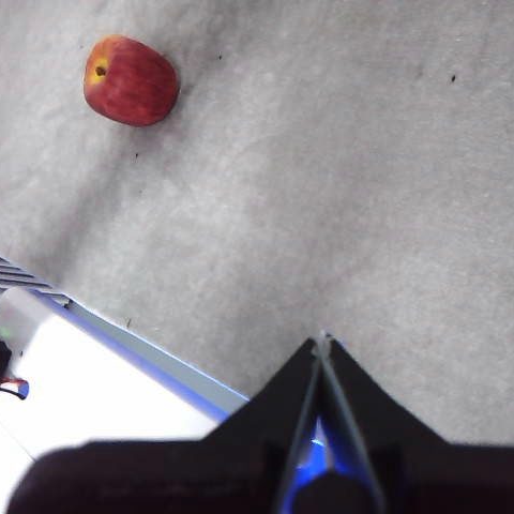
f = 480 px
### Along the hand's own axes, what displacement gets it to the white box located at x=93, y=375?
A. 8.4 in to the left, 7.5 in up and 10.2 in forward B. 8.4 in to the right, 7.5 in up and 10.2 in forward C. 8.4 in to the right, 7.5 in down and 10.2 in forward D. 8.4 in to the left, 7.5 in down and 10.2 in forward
D

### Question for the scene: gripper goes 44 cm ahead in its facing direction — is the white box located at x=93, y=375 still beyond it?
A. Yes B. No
B

